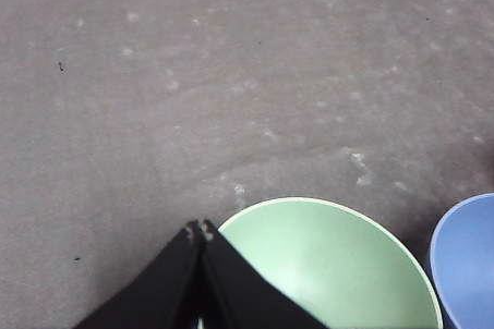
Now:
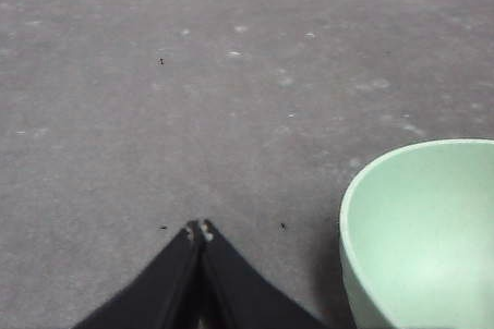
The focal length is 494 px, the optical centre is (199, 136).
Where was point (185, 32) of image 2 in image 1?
[80, 23]
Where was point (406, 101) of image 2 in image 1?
[268, 103]
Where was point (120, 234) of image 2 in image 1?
[43, 269]
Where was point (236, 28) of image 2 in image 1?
[128, 16]
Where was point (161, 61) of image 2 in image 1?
[60, 66]
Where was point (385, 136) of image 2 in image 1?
[249, 144]
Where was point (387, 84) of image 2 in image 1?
[255, 84]
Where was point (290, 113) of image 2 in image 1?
[176, 125]
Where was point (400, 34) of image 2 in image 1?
[272, 17]
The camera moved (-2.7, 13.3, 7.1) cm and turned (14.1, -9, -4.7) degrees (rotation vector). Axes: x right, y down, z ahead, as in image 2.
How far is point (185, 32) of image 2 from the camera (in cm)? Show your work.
Match in image 1: (80, 23)
Lens distortion: small
With the camera's turn undone = (80, 23) rotated by (-14.1, 9, 4.7) degrees = (166, 142)
Parallax in y = 142 - 32 = 110 px
Pixels from centre = 142 - 136 = 6 px
Depth = (focal length * move down - pixels from centre * move ahead) / parallax = (494 * 13.3 - 6 * 7.1) / 110 = (6570.2 - 42.6) / 110 = 6527.6 / 110 = 59.3 cm
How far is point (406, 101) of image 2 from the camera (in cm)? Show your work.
Match in image 1: (268, 103)
Lens distortion: small
With the camera's turn undone = (268, 103) rotated by (-14.1, 9, 4.7) degrees = (349, 236)
Parallax in y = 236 - 101 = 135 px
Pixels from centre = 236 - 136 = 100 px
Depth = (focal length * move down - pixels from centre * move ahead) / parallax = (494 * 13.3 - 100 * 7.1) / 135 = (6570.2 - 710) / 135 = 5860.2 / 135 = 43.4 cm
